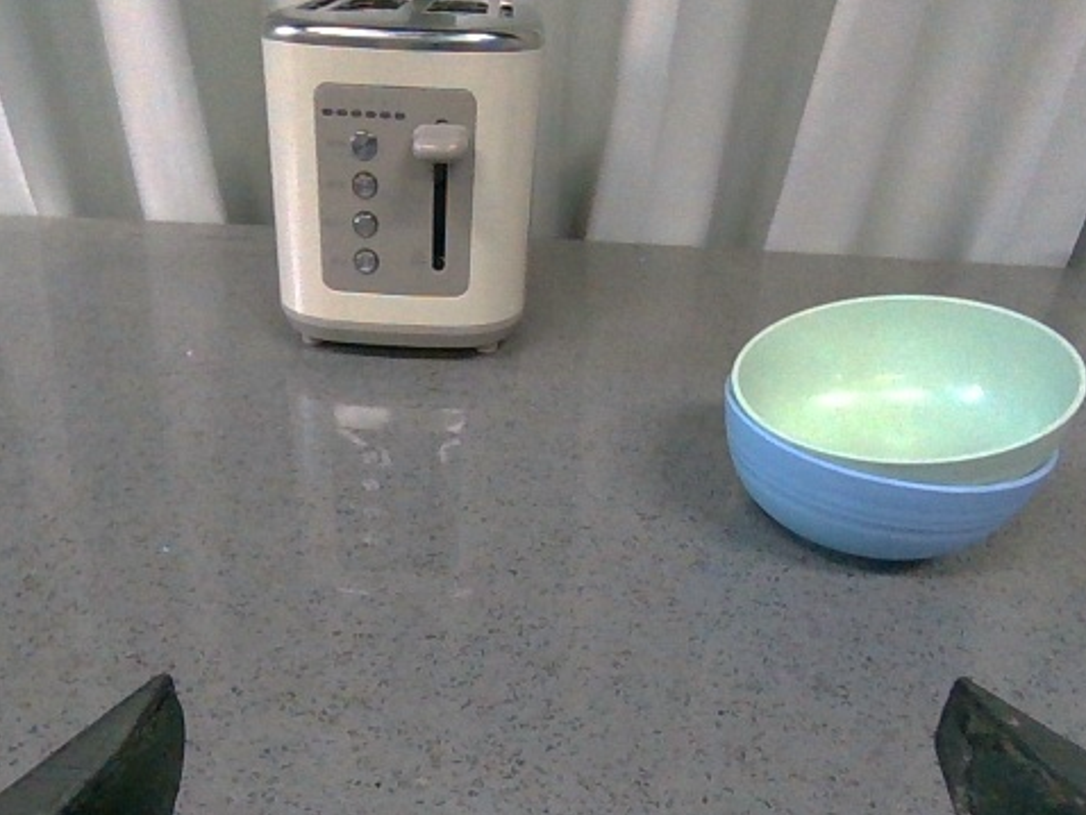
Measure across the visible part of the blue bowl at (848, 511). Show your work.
Actual span ≈ 11.0 cm
Edge pixels: (732, 455), (1012, 517)
Apparent span = √((1012 - 732)² + (517 - 455)²) = 287 px
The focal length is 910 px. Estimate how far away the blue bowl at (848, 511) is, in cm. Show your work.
Distance from the camera = focal length × actual span / apparent span = 910 × 11.0 / 287 = 34.9 cm
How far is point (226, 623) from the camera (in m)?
0.34
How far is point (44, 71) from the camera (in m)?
0.76
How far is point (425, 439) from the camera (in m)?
0.47
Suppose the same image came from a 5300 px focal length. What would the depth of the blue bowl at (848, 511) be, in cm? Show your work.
Distance from the camera = focal length × actual span / apparent span = 5300 × 11.0 / 287 = 203.1 cm
